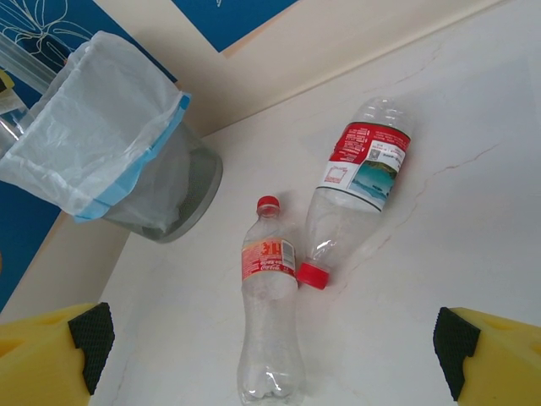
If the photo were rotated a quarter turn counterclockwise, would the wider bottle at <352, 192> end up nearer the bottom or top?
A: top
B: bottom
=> A
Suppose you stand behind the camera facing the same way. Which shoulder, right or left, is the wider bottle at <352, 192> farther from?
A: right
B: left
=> B
